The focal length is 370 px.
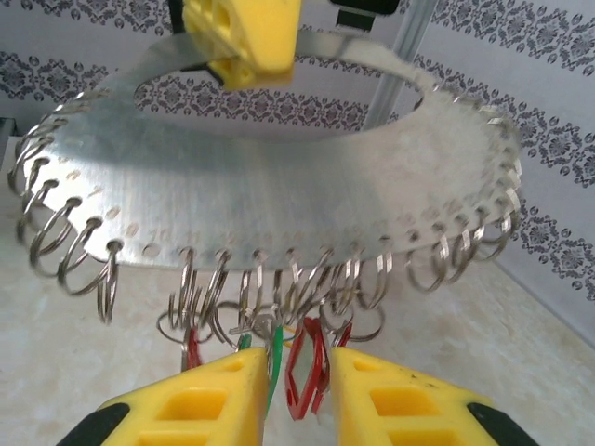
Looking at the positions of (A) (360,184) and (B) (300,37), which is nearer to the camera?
(A) (360,184)

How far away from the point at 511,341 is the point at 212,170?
0.507 m

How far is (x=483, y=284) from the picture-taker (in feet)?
1.864

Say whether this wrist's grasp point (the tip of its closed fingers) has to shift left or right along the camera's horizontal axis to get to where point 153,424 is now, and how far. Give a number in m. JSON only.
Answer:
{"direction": "left", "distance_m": 0.024}

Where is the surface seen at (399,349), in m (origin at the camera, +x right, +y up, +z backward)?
(0.116, -0.140, -0.416)

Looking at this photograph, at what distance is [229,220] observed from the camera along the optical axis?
0.105m

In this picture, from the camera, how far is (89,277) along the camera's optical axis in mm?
381

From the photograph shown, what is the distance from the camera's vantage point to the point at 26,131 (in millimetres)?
609

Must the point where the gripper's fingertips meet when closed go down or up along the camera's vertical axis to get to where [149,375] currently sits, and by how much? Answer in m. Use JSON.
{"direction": "down", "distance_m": 0.094}

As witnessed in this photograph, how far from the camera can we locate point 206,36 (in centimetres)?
15.7

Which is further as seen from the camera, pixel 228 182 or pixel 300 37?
pixel 300 37

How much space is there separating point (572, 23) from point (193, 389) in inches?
29.07

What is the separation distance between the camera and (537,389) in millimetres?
421

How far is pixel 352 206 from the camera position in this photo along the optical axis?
0.114 meters

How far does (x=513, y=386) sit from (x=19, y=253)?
22.23 inches

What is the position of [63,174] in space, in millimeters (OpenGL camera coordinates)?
(-67, 15, -104)

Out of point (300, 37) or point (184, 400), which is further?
point (300, 37)

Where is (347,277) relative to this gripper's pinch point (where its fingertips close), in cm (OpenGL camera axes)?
(1.3, 2.1, -1.1)

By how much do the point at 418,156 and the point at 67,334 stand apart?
33.9 centimetres

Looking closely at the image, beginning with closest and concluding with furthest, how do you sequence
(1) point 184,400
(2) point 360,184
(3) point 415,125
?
(1) point 184,400
(2) point 360,184
(3) point 415,125

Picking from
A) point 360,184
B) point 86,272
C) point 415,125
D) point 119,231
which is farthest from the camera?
point 86,272

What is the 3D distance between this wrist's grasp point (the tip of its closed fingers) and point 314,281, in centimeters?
2.4

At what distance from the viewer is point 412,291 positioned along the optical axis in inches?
19.97

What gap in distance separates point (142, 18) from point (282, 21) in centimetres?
56.6

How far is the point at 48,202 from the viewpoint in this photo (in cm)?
9.9

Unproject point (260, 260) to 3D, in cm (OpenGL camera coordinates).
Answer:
(-1.0, -0.9, -10.0)
